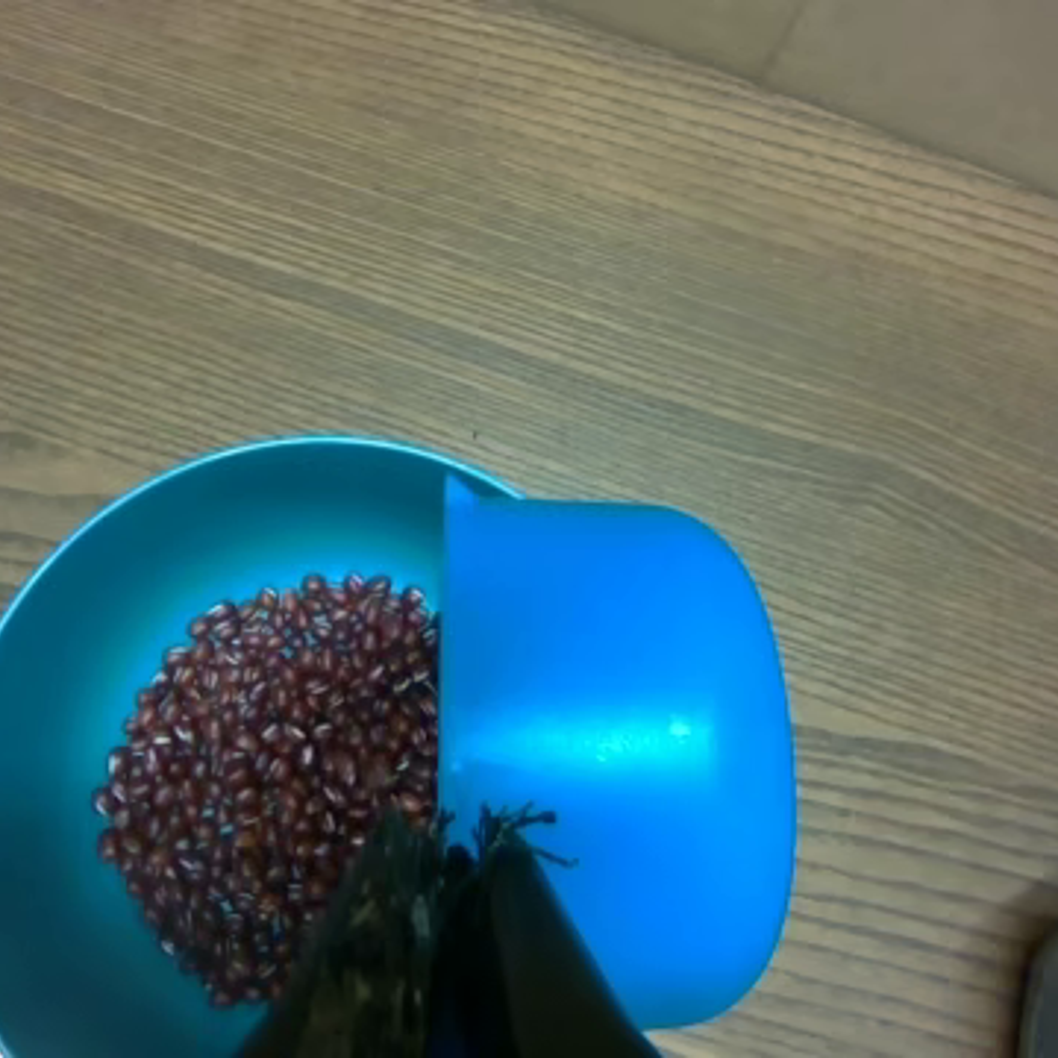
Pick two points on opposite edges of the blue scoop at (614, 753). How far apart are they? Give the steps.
Real size ≈ 4.2 cm
Edges: (442, 753), (792, 753)
Size in the image = 792 - 442 = 350 px
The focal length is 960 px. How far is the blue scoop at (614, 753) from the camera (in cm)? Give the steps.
Depth = focal length × real size / size in the image = 960 × 4.2 / 350 = 11.5 cm
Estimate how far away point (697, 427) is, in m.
0.363
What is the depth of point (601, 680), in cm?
11.4
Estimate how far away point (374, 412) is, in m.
0.349
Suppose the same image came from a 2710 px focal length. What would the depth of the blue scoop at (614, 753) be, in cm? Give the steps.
Depth = focal length × real size / size in the image = 2710 × 4.2 / 350 = 32.5 cm
